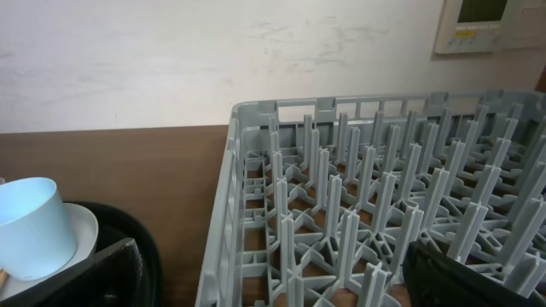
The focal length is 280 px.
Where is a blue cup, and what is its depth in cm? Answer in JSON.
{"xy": [38, 244], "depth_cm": 25.7}
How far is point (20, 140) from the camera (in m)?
0.609
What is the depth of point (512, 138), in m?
0.467
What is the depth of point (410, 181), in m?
0.342
